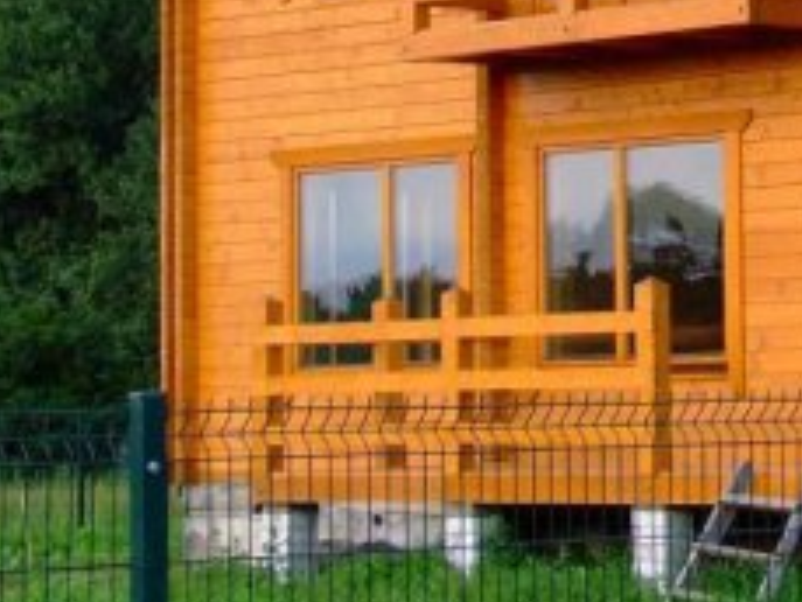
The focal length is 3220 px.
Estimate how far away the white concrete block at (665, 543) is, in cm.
1259.8
